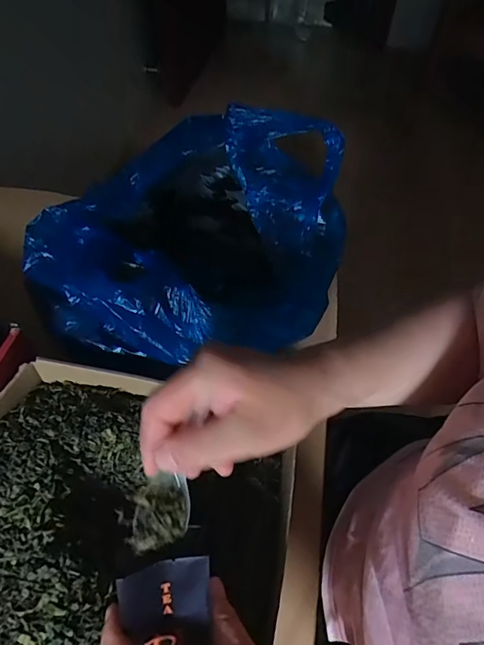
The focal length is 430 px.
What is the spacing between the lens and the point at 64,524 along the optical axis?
0.343 m

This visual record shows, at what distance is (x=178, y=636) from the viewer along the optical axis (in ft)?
0.923

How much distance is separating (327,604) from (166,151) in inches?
22.44

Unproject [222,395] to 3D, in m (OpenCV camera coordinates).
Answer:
(-0.011, 0.042, 0.250)

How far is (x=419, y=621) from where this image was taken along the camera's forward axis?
0.815 feet

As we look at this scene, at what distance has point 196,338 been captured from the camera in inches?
16.43

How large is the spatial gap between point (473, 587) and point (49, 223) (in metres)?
0.445

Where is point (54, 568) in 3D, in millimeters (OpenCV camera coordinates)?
(-139, 182, 320)

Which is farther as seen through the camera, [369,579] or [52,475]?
[52,475]

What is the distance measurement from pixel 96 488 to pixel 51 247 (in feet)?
0.775

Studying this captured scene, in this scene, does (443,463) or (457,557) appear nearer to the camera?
(457,557)

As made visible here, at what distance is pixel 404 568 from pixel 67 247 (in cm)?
40.7

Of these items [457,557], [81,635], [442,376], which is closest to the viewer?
[457,557]

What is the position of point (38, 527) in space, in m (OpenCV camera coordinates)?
(-0.158, 0.159, 0.335)

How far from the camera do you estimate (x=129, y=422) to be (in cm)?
41.3

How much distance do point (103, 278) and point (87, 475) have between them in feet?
0.641

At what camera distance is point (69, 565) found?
1.061ft

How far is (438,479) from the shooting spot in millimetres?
256

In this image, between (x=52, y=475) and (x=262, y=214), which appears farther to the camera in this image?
(x=262, y=214)

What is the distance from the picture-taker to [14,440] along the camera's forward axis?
0.392 meters

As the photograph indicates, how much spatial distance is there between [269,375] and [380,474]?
27.4 centimetres

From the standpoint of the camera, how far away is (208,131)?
1.813ft

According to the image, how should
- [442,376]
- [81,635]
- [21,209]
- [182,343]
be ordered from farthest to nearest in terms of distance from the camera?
[21,209]
[182,343]
[442,376]
[81,635]
